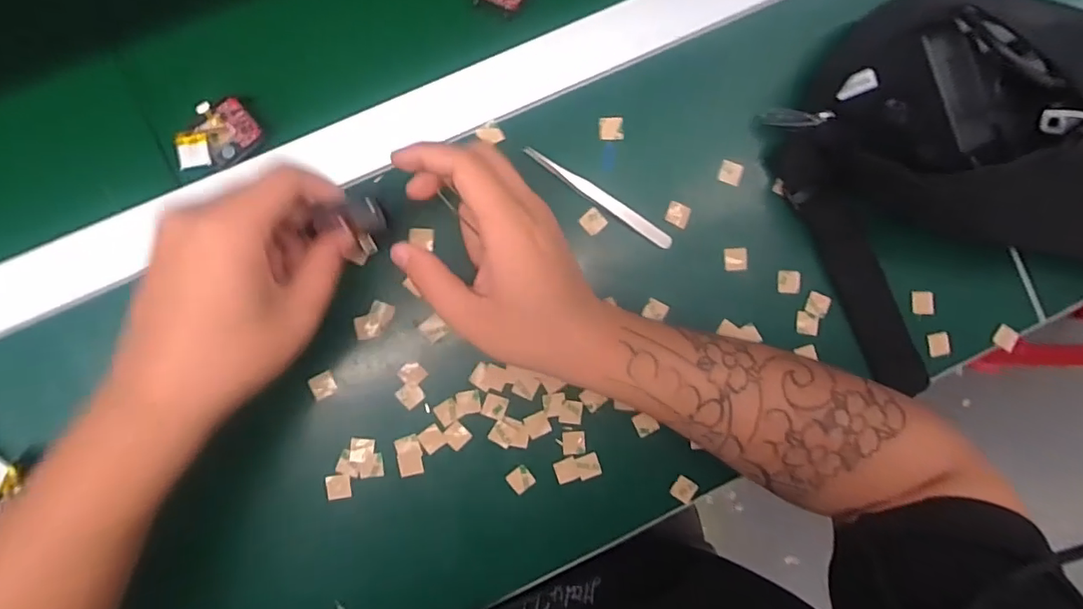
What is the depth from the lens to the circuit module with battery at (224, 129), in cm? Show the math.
Opposite edges: (174, 136), (263, 136)
True size across the line of sight ≈ 5.8 cm
Apparent size = 263 - 174 = 89 px
Focal length ≈ 540 px
Depth = focal length · true size / apparent size = 540 · 5.8 / 89 = 35.2 cm
